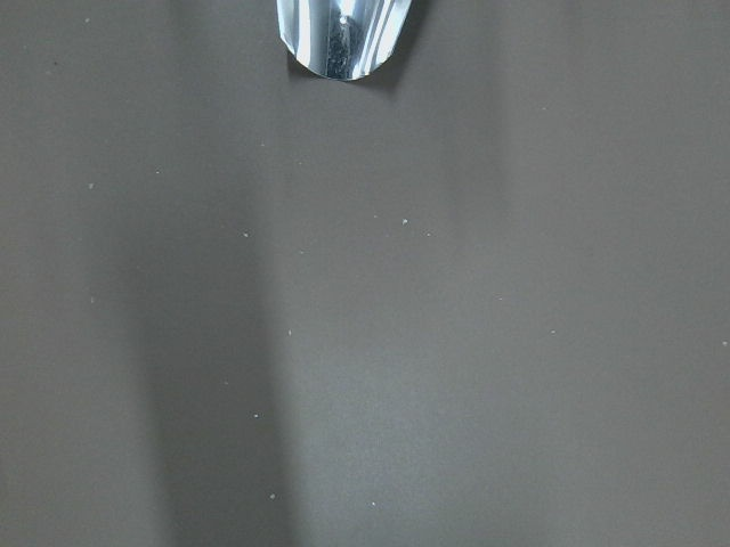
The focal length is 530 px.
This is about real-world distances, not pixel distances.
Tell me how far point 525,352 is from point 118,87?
1.026ft

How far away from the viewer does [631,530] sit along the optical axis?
35.9 centimetres

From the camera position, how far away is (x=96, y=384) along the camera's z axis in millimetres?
346

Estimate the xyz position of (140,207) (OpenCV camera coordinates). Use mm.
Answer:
(-145, -41, 338)

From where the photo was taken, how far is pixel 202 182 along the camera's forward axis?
0.338 metres

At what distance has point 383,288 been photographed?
34.5 cm

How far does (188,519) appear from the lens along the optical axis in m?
0.354

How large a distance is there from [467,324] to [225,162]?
18.8cm

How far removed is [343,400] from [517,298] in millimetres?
133

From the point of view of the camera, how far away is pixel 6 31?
32.9 cm

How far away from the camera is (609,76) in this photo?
0.336 meters

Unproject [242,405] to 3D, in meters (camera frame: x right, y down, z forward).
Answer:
(-0.082, 0.088, 0.349)

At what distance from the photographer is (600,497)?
35.7 cm

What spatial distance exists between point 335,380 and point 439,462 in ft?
0.293

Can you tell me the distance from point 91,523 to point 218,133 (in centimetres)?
27.3

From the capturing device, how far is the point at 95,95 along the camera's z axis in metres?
0.333

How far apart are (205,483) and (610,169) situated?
1.106ft

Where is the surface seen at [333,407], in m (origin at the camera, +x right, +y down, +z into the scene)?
(-0.022, 0.090, 0.350)
